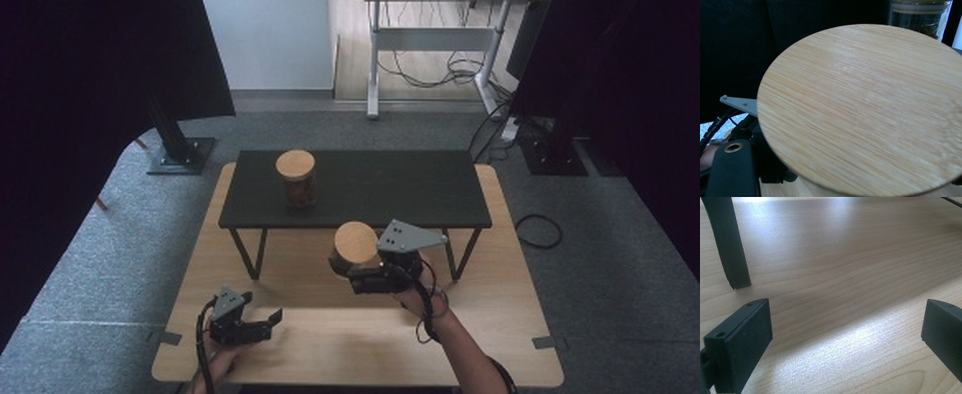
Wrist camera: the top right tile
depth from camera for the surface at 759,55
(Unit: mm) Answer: 1117 millimetres from the camera.
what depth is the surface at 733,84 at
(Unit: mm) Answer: 1110 millimetres.
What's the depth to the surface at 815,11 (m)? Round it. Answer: Its depth is about 1.14 metres.
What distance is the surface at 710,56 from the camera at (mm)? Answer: It's about 978 millimetres away.
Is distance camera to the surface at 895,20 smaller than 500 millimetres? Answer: yes
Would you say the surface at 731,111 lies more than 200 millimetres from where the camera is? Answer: yes
